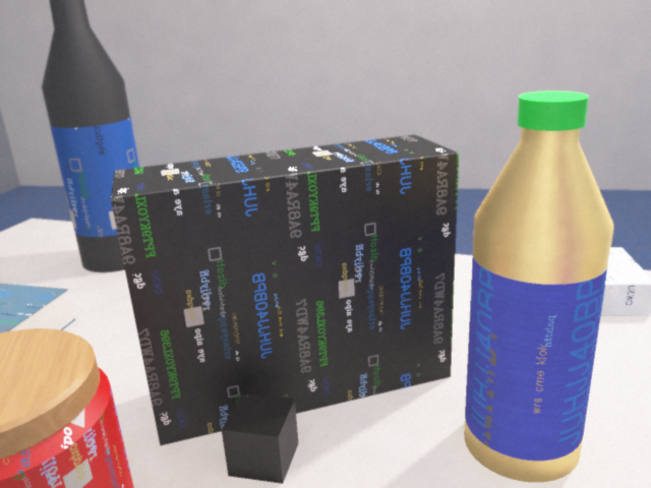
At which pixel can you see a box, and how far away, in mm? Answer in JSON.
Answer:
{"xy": [289, 276], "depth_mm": 342}

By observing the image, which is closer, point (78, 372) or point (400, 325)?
point (78, 372)

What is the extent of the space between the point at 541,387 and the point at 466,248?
2.654m

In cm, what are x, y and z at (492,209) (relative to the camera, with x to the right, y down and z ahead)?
(8.1, -1.6, 28.3)

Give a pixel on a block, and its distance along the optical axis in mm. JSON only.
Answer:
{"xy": [260, 438], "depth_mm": 315}

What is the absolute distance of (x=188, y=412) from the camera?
0.354 metres

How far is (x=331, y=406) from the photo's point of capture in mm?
385

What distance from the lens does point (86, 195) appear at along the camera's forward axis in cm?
57.2

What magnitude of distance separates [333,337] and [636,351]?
0.754 feet

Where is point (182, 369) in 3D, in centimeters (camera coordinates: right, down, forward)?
(-8.4, 7.4, 34.3)

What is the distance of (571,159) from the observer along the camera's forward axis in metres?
0.266

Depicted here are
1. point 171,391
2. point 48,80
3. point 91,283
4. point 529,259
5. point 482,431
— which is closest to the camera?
point 529,259

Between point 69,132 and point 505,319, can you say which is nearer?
point 505,319

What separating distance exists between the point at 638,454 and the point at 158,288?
0.285 metres

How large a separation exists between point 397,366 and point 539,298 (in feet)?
0.453

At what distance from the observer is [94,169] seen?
56.3cm

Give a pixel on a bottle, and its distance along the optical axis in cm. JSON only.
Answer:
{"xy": [536, 298], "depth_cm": 27.5}

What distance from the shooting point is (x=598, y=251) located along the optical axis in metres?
0.270

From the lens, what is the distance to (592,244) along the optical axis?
266mm

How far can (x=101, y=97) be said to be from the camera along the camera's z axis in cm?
54.6
